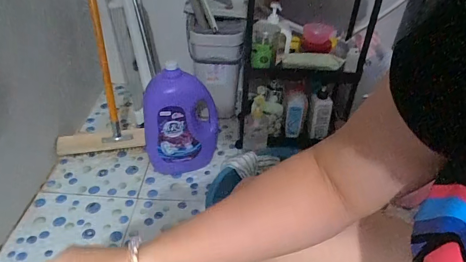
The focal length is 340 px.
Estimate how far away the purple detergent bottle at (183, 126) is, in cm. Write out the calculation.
Endpoints: (175, 61), (181, 174)
Real span ≈ 34.2 cm
Span in pixels = √((181 - 175)² + (174 - 61)²) = 113 px
Distance = focal length × real span / span in pixels = 340 × 34.2 / 113 = 102.9 cm
